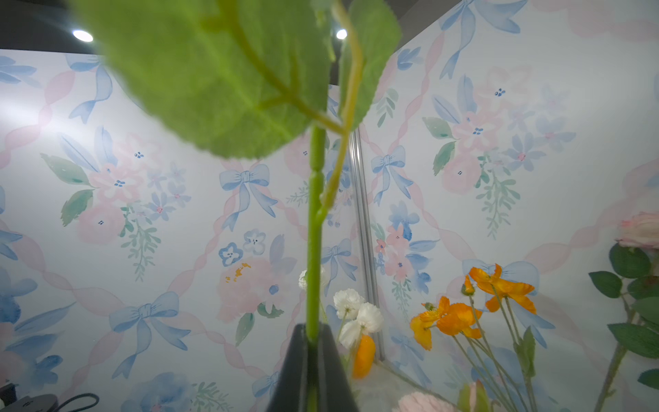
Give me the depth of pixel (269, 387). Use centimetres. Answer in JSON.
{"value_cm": 69.9}
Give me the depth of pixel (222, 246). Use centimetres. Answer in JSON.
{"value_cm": 63.5}
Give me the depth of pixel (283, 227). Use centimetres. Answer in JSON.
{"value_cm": 71.6}
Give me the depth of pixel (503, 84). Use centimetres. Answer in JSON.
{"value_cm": 46.1}
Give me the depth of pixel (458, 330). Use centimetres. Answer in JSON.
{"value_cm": 34.1}
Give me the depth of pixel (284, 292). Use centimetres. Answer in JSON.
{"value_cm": 72.0}
